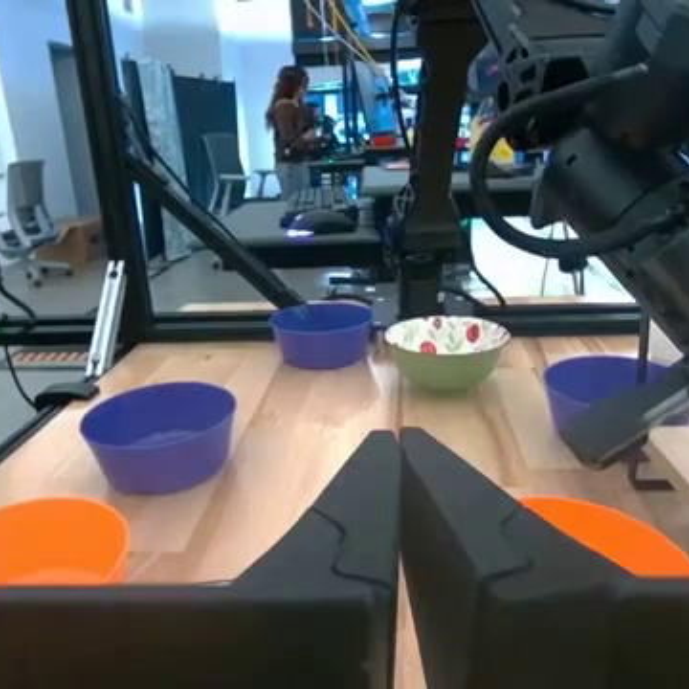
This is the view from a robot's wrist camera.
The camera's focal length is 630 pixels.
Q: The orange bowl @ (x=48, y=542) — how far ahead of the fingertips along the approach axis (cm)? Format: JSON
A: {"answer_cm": 20.3}
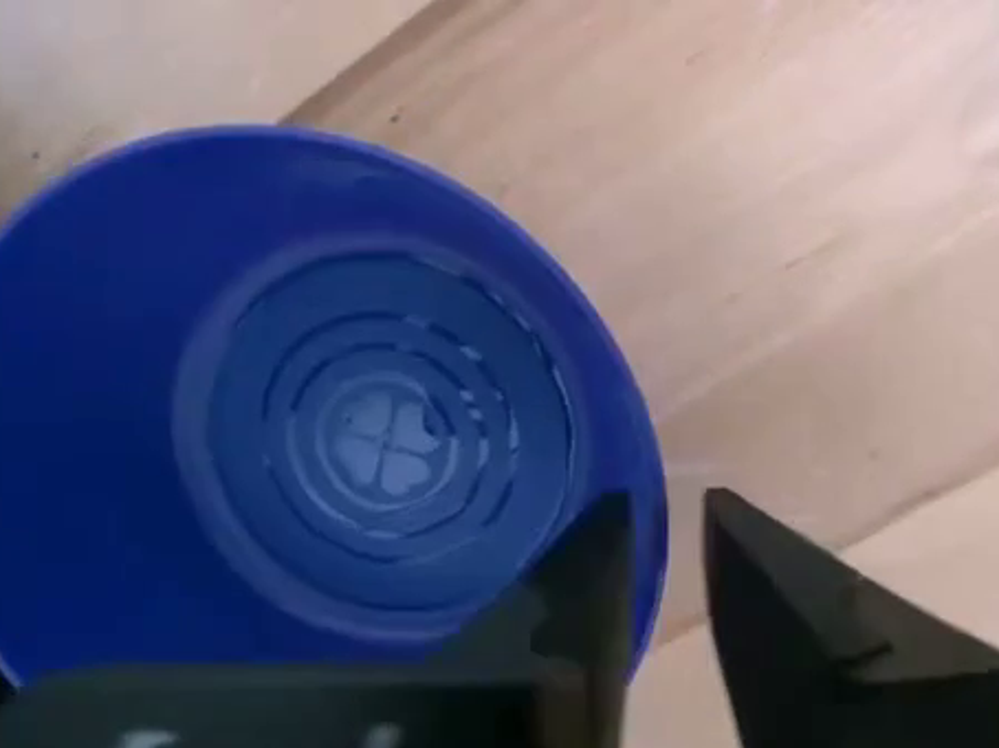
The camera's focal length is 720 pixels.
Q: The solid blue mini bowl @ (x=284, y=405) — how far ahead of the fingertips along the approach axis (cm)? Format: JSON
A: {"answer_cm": 3.5}
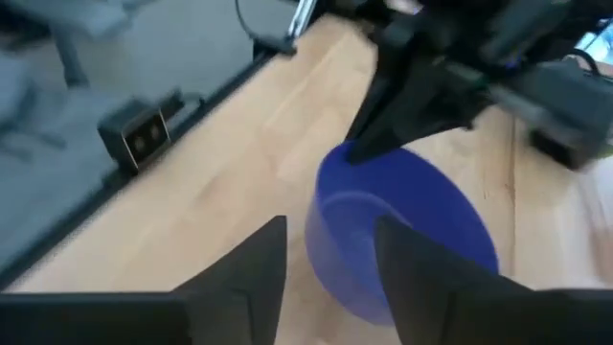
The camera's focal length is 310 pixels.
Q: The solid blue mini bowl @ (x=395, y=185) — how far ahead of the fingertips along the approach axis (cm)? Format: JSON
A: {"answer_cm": 10.8}
